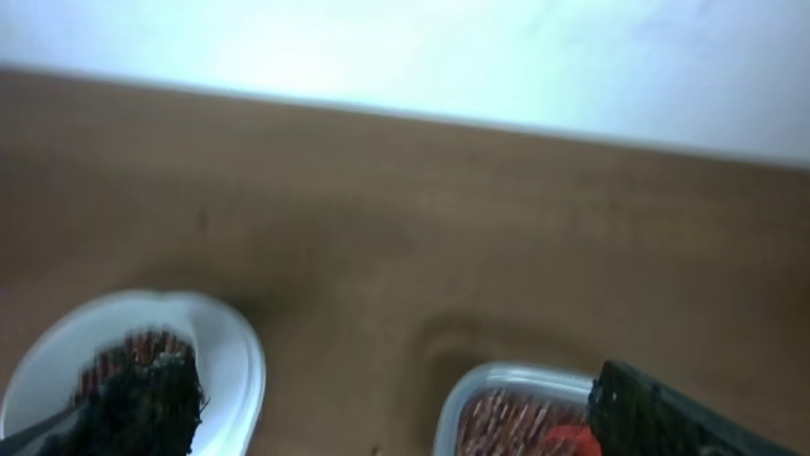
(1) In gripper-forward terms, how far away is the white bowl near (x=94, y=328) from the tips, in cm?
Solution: 16.6 cm
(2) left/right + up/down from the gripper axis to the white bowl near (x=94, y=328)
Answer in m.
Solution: left: 0.226 m; down: 0.120 m
